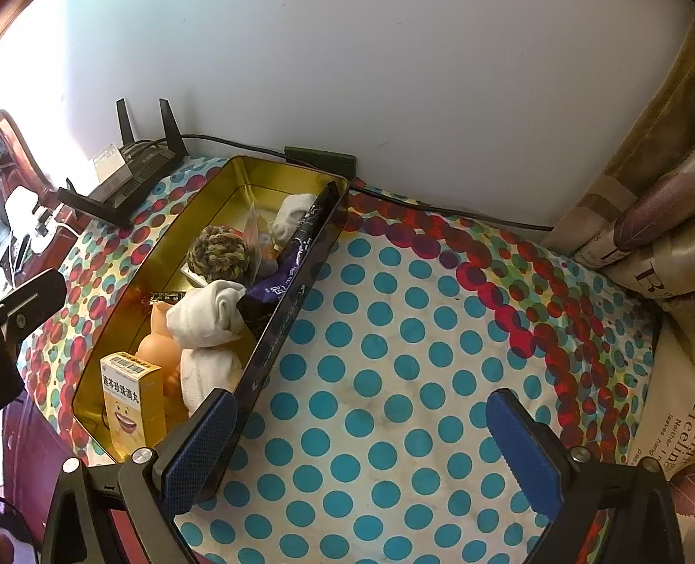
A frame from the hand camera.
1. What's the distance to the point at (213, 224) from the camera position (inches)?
Approx. 12.8 inches.
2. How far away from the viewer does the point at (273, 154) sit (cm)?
Approx. 38.0 centimeters.
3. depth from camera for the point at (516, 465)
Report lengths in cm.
Approx. 7.0 centimeters.
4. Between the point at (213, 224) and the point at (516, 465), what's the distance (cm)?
Approx. 35.5 centimeters.
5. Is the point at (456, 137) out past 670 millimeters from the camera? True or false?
False.
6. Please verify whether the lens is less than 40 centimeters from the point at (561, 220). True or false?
True.
